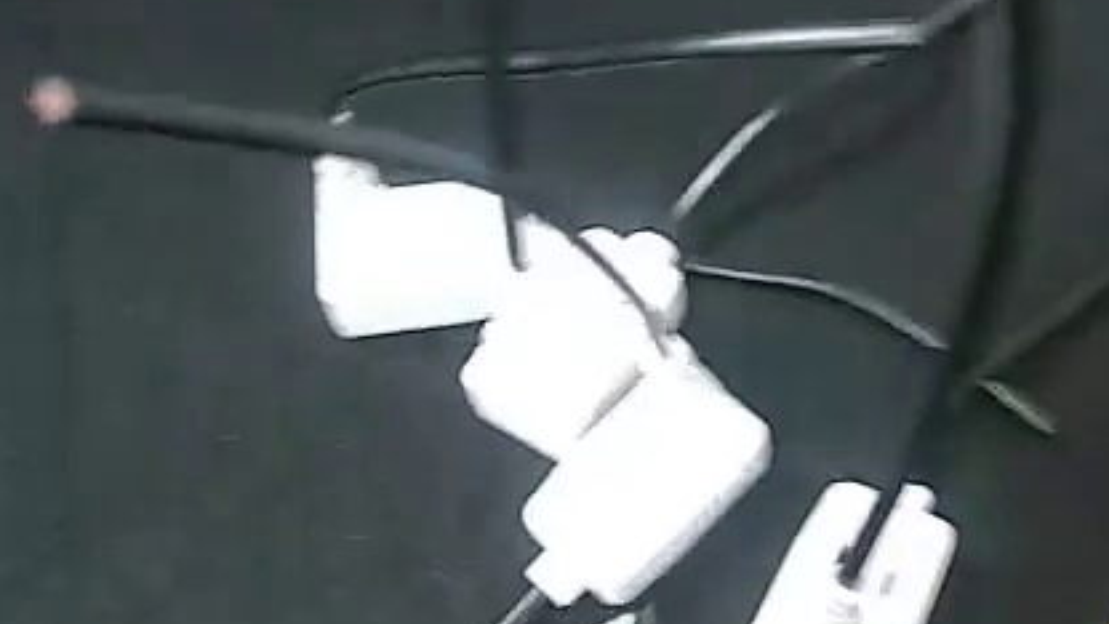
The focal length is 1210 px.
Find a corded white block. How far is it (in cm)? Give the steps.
Position in the image: (649, 478)
Edge pixels: (540, 584), (728, 396)
Apparent size = √((728 − 540)² + (584 − 396)²) = 266 px
Actual size ≈ 5.7 cm
Distance from the camera = focal length × actual size / apparent size = 1210 × 5.7 / 266 = 25.9 cm
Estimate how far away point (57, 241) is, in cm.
30.1
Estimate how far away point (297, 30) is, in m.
0.32
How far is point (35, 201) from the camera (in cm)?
30.5
